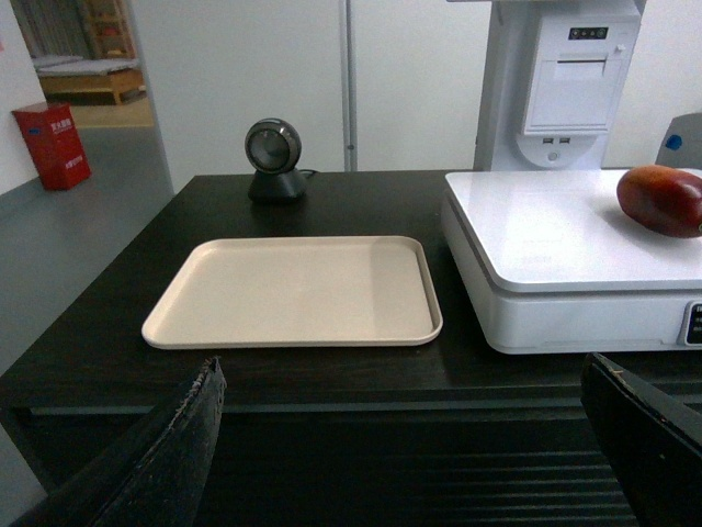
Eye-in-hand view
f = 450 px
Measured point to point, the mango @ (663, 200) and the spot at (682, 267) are 6.8 cm apart.
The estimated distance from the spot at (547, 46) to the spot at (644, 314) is 37.0 cm.
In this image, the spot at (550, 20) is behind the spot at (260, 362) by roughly 12.5 cm.
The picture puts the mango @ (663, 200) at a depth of 40.2 cm.
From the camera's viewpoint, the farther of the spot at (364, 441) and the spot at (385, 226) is the spot at (385, 226).
